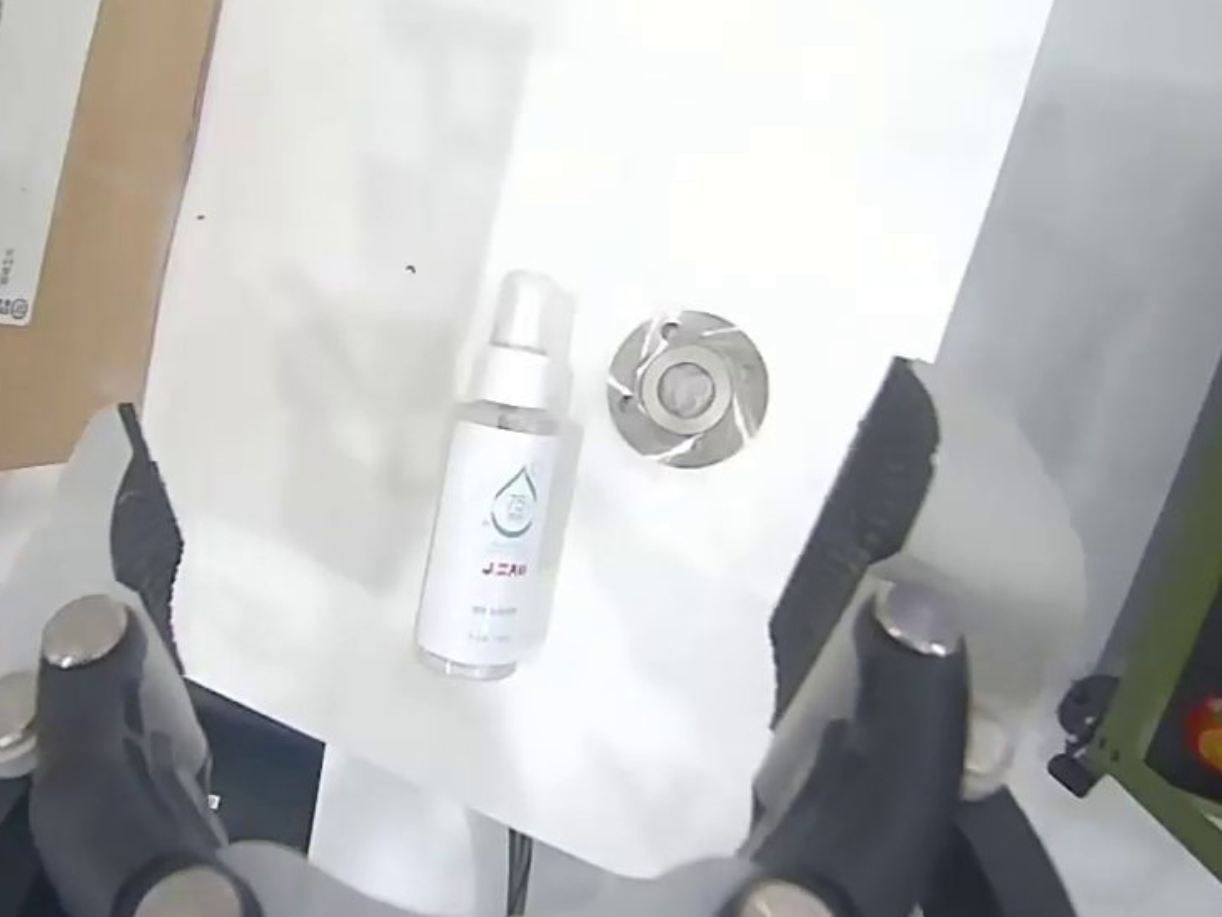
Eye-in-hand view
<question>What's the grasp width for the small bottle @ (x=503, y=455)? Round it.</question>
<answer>around 4 cm</answer>
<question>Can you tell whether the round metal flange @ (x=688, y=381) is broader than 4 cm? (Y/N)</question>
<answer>Y</answer>
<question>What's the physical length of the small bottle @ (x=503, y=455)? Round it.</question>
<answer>around 14 cm</answer>
